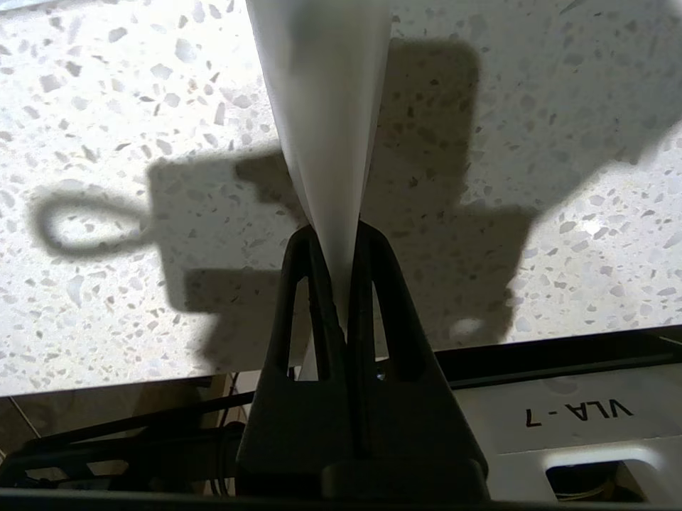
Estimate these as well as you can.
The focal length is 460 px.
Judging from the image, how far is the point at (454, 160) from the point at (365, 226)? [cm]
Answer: 3.1 centimetres
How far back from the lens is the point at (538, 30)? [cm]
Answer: 11.5 centimetres
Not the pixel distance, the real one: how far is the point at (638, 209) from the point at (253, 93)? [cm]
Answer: 11.5 centimetres
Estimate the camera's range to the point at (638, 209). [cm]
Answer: 14.3 centimetres
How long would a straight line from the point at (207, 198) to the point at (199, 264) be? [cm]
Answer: 2.4 centimetres
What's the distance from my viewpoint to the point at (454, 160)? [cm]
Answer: 13.1 centimetres
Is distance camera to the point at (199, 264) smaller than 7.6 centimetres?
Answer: no
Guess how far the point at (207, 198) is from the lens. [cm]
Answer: 13.5 centimetres
